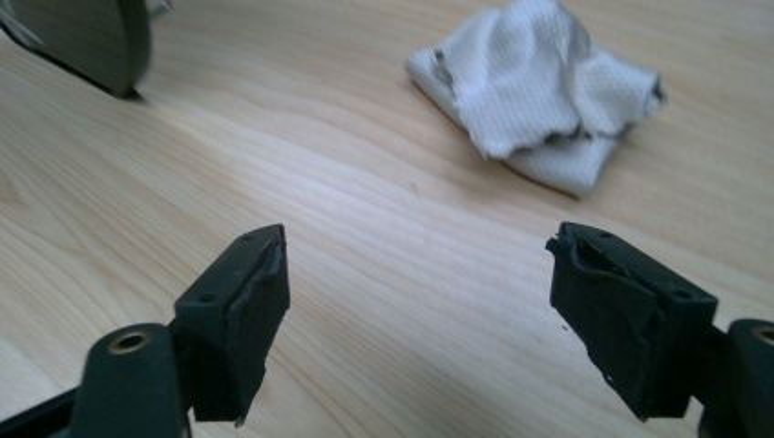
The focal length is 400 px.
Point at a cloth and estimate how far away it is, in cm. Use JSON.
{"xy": [537, 90], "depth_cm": 16.0}
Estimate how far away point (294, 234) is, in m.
0.166
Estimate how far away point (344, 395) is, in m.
0.131
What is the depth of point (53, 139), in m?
0.204
